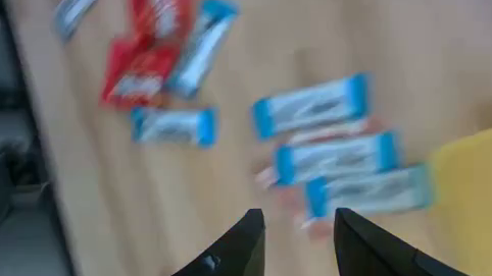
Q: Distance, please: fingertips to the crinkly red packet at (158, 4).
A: Approximately 313 millimeters.
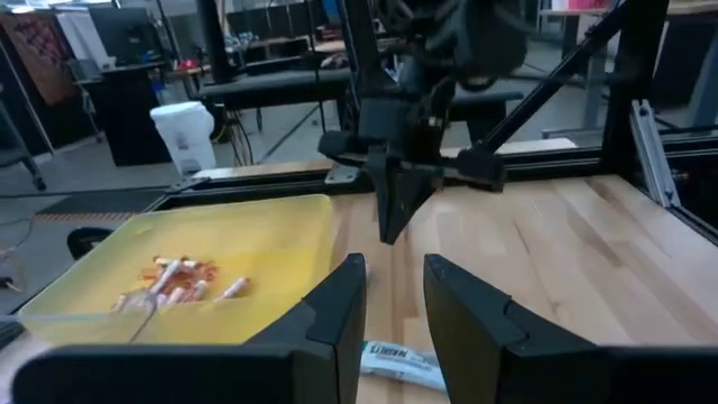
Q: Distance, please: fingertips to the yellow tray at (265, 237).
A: Approximately 389 millimeters.
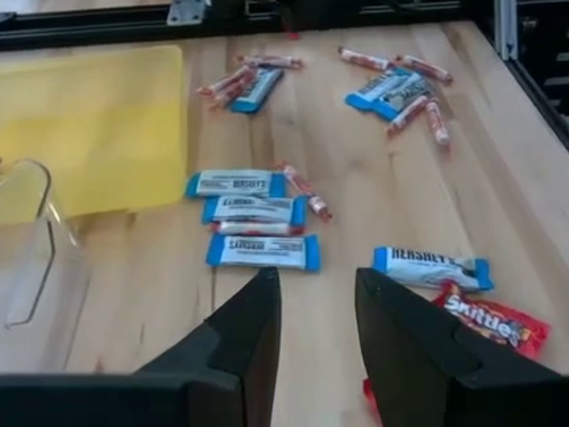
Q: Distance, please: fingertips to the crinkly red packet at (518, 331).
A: Approximately 265 millimeters.
